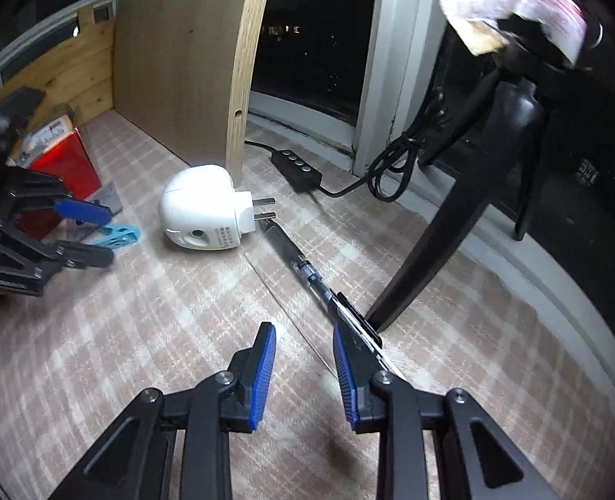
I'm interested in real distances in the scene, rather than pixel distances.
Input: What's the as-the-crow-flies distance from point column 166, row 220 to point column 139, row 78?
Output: ~324 mm.
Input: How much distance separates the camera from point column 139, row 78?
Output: ~262 mm.
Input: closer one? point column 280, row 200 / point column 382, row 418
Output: Point column 382, row 418.
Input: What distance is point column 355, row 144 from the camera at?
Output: ~249 mm.
